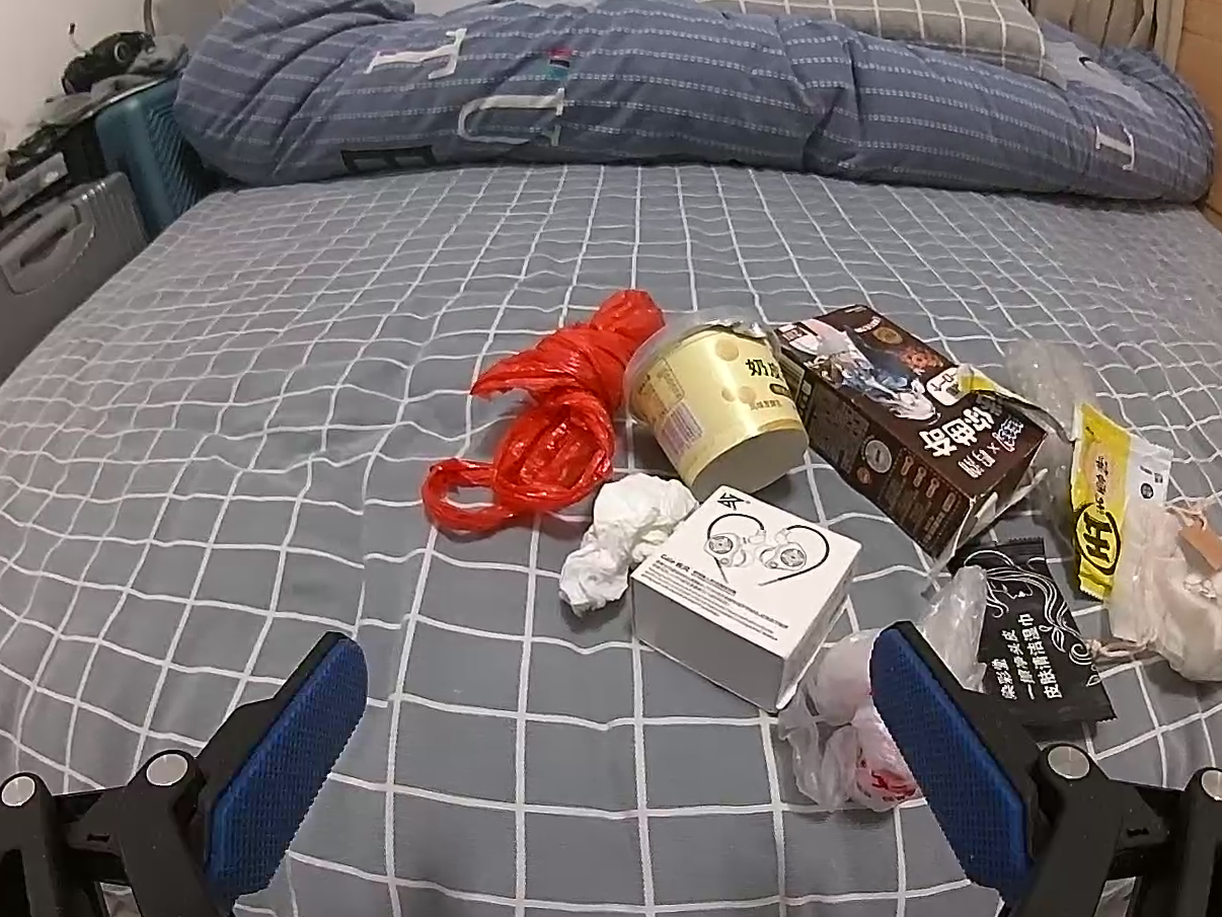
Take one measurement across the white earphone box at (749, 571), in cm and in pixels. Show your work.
Actual size ≈ 7.7 cm
Endpoints: (697, 673), (781, 509)
Size in pixels = √((781 − 697)² + (673 − 509)²) = 184 px
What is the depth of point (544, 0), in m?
0.71
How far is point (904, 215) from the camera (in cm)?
67.3
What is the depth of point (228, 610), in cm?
26.2
